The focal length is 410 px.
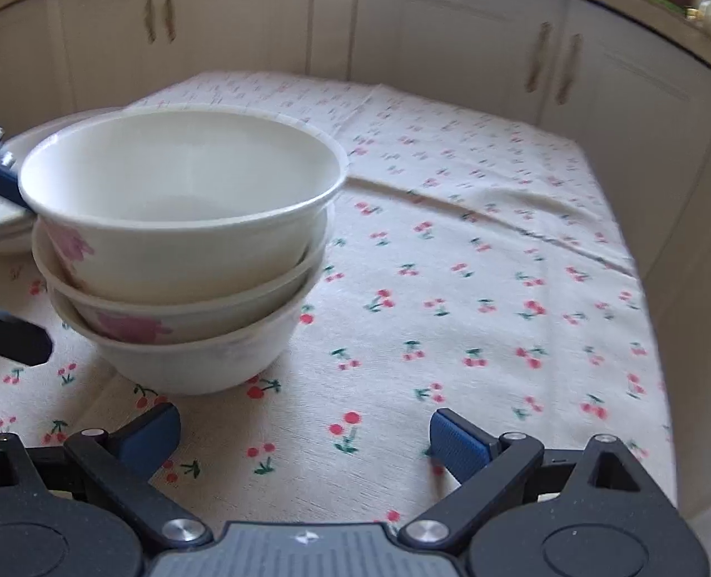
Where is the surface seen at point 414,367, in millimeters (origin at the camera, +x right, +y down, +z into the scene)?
(27, 35, 183)

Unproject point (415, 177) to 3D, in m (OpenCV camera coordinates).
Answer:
(0.050, -0.090, 0.328)

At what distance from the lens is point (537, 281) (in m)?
0.242

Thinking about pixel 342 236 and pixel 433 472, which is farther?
pixel 342 236

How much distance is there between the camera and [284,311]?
0.127m

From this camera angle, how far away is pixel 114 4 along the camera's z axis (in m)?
0.719

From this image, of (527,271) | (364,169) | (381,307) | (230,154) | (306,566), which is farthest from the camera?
(364,169)

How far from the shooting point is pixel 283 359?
0.177 meters

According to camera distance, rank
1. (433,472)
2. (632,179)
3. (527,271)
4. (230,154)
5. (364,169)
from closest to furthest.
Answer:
(433,472), (230,154), (527,271), (364,169), (632,179)

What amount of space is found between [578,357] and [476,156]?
0.249 meters

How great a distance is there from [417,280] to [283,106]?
0.312 m

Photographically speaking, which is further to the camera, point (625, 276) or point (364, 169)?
point (364, 169)

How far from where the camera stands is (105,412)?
0.143m

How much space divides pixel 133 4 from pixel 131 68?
17.9 centimetres

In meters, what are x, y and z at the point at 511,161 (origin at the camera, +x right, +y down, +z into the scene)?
(0.161, -0.130, 0.389)

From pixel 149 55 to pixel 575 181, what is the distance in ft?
3.143

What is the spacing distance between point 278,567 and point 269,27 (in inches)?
35.61

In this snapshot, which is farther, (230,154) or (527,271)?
(527,271)

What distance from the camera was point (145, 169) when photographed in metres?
0.160

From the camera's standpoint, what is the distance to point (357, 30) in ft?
2.264

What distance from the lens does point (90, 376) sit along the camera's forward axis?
0.505 feet

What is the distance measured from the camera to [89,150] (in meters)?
0.136

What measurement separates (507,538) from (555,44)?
804mm
